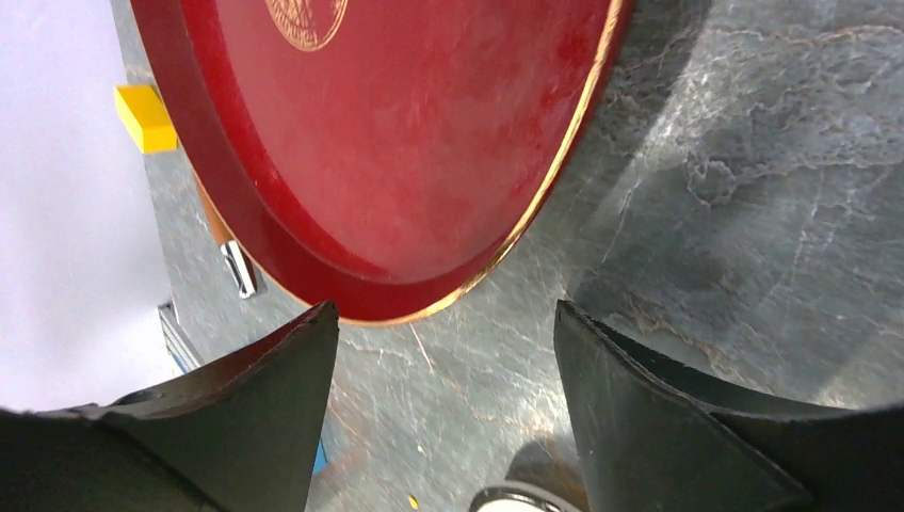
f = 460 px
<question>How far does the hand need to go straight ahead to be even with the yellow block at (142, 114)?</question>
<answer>23.1 cm</answer>
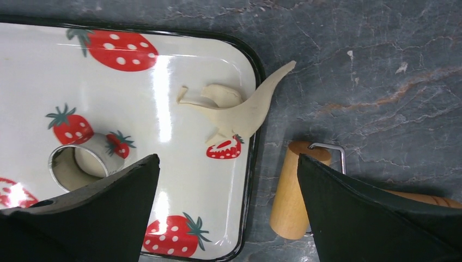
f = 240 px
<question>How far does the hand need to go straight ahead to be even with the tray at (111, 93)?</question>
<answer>9.6 cm</answer>
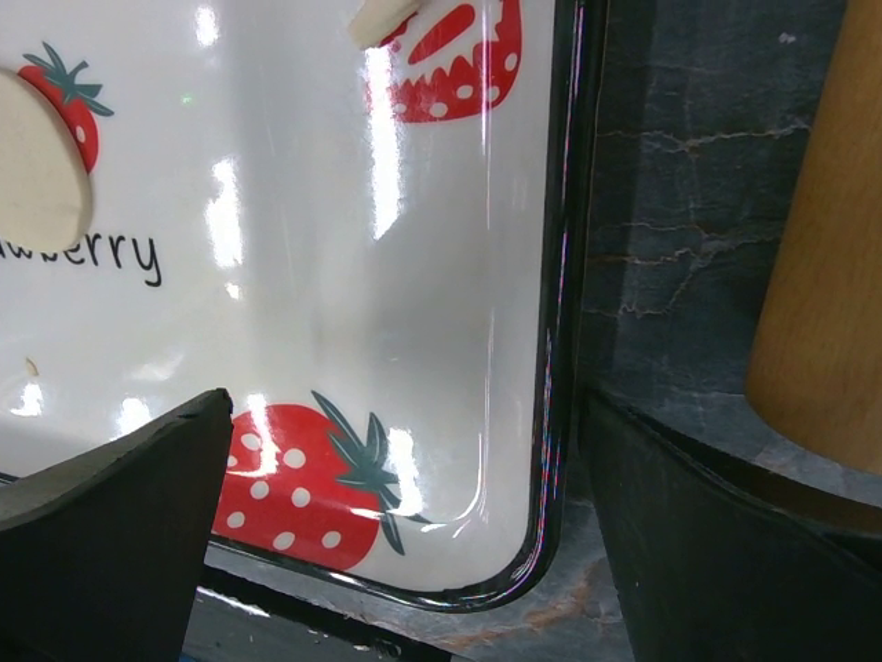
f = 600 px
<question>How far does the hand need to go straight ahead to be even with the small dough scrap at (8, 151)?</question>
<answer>7.3 cm</answer>
